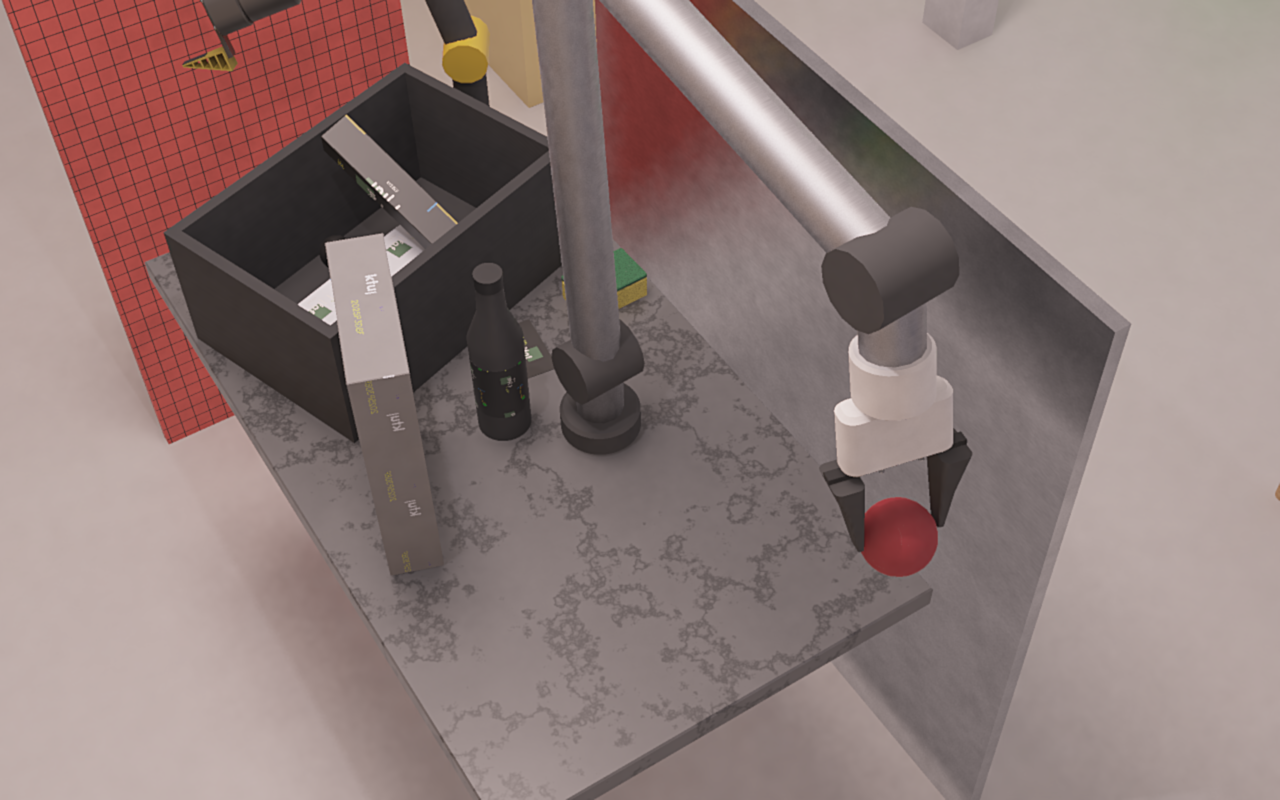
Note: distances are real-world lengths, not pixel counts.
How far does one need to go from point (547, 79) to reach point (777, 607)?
1.899 ft

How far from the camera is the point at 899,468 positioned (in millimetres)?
1926

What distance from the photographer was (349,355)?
1.449 m

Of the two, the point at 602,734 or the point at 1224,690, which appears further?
the point at 1224,690

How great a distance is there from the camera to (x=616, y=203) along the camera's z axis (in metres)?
2.334

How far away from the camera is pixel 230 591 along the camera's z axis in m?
2.462

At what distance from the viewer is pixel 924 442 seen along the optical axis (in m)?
1.260

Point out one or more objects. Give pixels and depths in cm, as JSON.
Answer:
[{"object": "ball", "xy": [899, 537], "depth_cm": 130.5}, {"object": "bottle", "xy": [497, 360], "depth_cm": 167.0}]

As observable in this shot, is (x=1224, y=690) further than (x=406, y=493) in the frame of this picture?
Yes

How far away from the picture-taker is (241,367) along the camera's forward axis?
1846mm

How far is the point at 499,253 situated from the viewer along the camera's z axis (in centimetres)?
182.4

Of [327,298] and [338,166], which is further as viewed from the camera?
[338,166]

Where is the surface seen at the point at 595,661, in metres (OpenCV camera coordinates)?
(-0.044, 0.259, 1.583)

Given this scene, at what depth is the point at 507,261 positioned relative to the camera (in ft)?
6.057

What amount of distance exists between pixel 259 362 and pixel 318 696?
71.9cm

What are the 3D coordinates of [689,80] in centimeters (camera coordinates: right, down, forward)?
(3.8, -24.5, 122.5)

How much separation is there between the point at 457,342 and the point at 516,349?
18.8 cm

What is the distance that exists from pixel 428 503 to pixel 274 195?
1.578 feet
